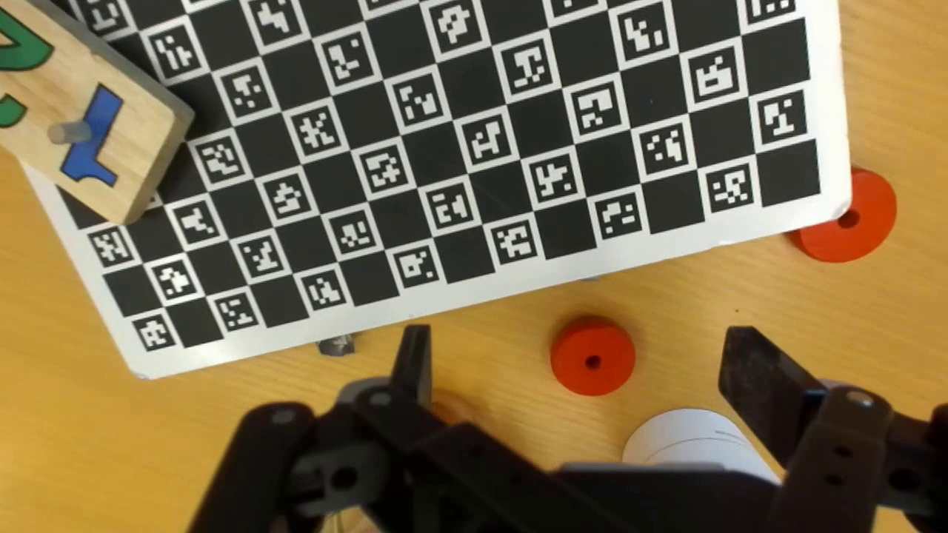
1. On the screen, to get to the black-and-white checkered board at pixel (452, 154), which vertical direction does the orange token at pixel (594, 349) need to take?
up
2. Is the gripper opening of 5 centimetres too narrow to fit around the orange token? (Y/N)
N
